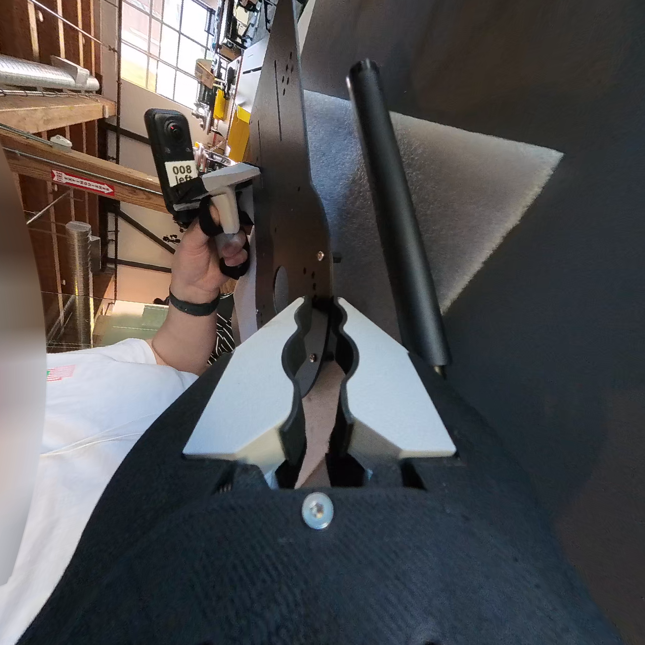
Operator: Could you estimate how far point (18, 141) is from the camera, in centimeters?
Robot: About 227.3 cm from the camera.
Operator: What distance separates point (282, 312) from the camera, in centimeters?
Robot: Looks like 11.8 cm.
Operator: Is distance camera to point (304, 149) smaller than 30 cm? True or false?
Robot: true
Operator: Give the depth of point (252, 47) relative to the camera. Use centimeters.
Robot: Its depth is about 211.2 cm.
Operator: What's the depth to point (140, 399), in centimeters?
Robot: I'd say 30.4 cm.
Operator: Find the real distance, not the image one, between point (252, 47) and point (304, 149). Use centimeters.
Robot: Estimated: 287.2 cm.
